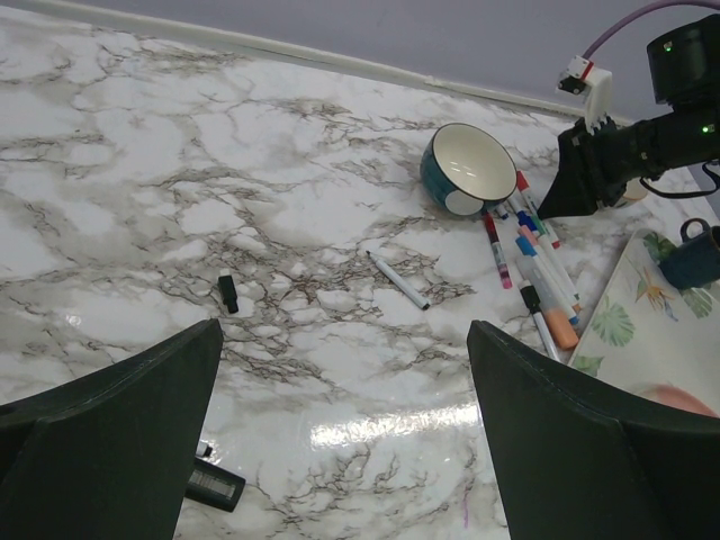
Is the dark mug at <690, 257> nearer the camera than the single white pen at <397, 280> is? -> No.
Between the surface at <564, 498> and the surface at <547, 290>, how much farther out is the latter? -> 435 millimetres.
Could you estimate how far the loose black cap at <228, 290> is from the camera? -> 388 millimetres.
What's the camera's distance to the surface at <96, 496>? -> 81 millimetres.
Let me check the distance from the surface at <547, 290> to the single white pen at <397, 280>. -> 189 millimetres.
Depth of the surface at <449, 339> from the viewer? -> 456 millimetres.
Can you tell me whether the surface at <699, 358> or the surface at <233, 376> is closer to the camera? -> The surface at <233, 376>.
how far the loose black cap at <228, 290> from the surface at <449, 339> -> 224 millimetres.
